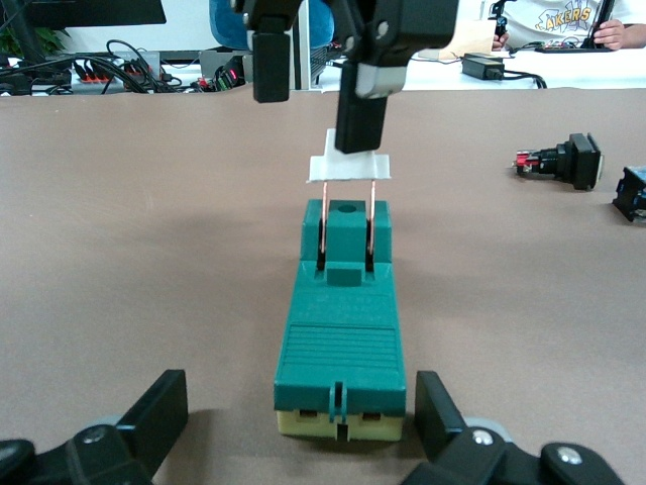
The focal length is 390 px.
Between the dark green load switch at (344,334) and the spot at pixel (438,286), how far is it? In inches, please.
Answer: 3.6
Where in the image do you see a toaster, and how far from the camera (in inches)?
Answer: Not in view
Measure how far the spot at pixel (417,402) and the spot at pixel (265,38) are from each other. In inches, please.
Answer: 7.9
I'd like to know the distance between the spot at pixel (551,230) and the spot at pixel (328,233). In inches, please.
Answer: 6.8
